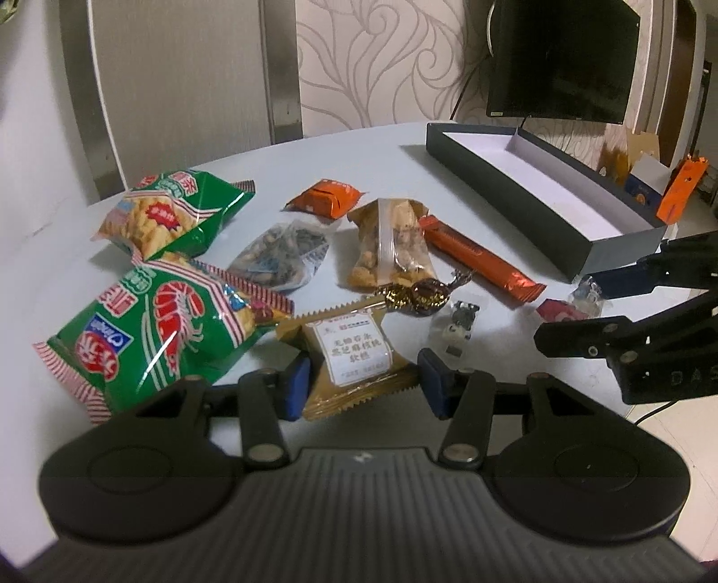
What's the length of the vector from the round white table at (395, 153) to the small orange packet at (327, 200)? Answer in inches. -> The distance is about 7.7 in.
What distance is the small orange packet at (327, 200) from the camera at? Answer in inches. -> It's about 11.8 in away.
how much farther is the spot at pixel (374, 171) compared to the orange bar at (476, 256)
Answer in inches. -> 5.7 in farther.
I'm trying to figure out if the round white table at (395, 153) or the white label at (354, 359) is closer to the camera. Which? -> Should be the white label.
Is the spot at pixel (128, 107) further back in the scene than the peanut bag at (391, 245)? -> yes
